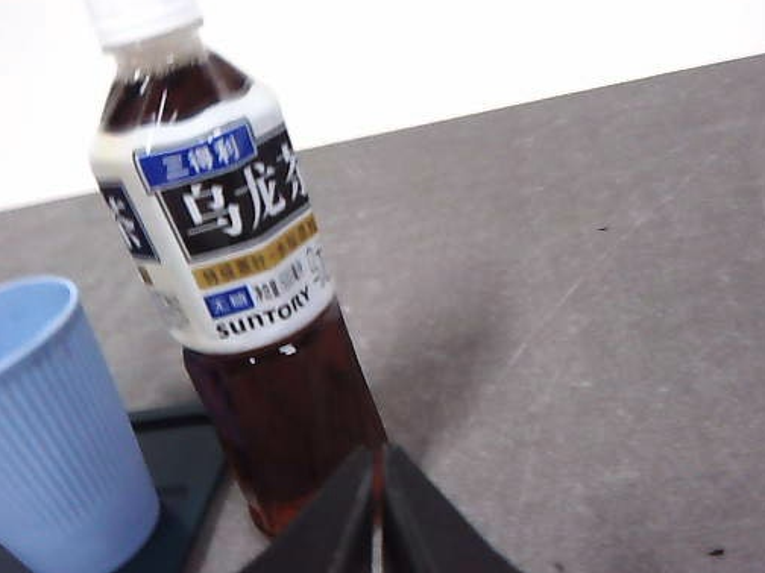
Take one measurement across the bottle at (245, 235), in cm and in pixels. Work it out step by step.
Actual size: about 5.6 cm
Opposite edges: (144, 282), (310, 206)
Size in the image = sqrt((310 - 144)^2 + (282 - 206)^2) = 183 px
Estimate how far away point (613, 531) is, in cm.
24.7
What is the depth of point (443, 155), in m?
0.607
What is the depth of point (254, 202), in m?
0.195
